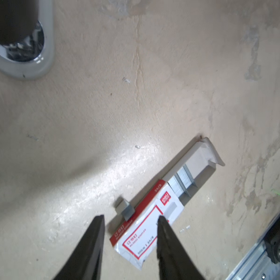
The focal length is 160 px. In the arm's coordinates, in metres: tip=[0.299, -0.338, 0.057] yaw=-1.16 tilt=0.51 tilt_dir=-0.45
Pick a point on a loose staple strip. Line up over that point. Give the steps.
Loose staple strip: pixel (124, 209)
Going straight down, the gripper lands at: (107, 191)
Error right in the picture ≈ 0.016 m
Error up in the picture ≈ -0.019 m
Picture right, in the arm's axes = (cos(yaw), sin(yaw)) = (cos(-1.16), sin(-1.16)) = (0.399, -0.917)
Picture up, in the arm's axes = (-sin(yaw), cos(yaw)) = (0.917, 0.399)
Move = error right × picture right + error up × picture up = 0.016 × (0.399, -0.917) + (-0.019) × (0.917, 0.399) = (-0.011, -0.022) m
Target = tip + move = (0.299, -0.338) + (-0.011, -0.022) = (0.288, -0.360) m
Distance to move = √((-0.011)² + (-0.022)²) = 0.025 m
Lined up already (within 0.02 m)? 0.025 ≥ 0.02, so no
